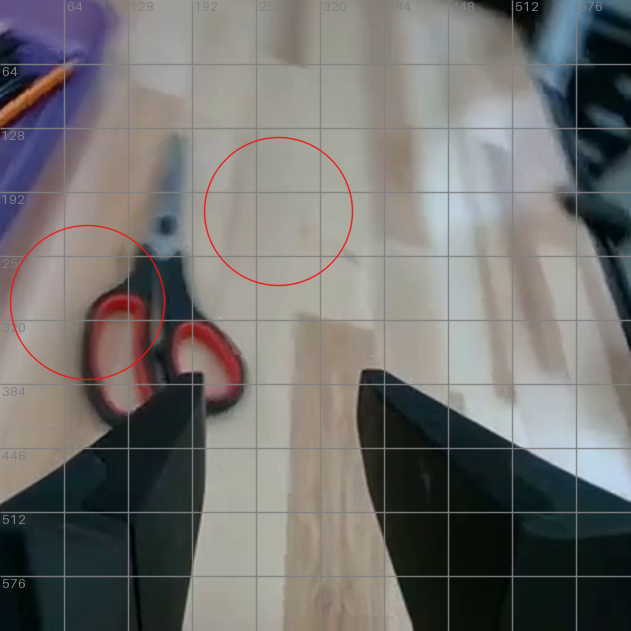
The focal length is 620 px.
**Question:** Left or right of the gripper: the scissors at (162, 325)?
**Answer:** To grasp the scissors at (162, 325), the jaws have to slide left.

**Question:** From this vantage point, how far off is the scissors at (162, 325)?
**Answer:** The distance between the camera and the scissors at (162, 325) comes out to 29.9 centimetres.

